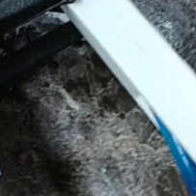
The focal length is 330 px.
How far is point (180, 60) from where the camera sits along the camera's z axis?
0.362 feet

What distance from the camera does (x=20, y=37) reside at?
0.623 feet

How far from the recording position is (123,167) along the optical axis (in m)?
0.156

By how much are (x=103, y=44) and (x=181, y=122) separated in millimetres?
39

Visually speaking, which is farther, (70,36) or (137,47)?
(70,36)

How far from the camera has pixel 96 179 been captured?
0.521ft

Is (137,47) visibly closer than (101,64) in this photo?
Yes

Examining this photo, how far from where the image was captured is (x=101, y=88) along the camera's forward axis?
17.0cm

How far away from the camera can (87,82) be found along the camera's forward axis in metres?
0.174

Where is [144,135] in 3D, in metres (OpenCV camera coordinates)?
(0.022, 0.018, 0.156)

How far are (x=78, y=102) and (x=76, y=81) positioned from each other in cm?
1.2

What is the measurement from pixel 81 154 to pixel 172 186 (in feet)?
0.157

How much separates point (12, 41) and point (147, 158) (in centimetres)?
10.3

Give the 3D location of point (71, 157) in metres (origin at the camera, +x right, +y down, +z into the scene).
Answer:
(-0.014, 0.030, 0.166)

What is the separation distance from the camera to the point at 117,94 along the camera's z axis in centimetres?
16.6

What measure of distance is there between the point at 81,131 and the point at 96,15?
68 mm

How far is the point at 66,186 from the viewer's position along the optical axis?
6.43 inches

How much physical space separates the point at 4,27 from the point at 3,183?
3.80 inches

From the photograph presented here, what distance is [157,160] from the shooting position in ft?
0.493

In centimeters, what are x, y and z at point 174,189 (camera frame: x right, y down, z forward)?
(3.4, 4.2, 14.4)

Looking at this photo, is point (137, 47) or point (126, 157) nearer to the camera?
point (137, 47)
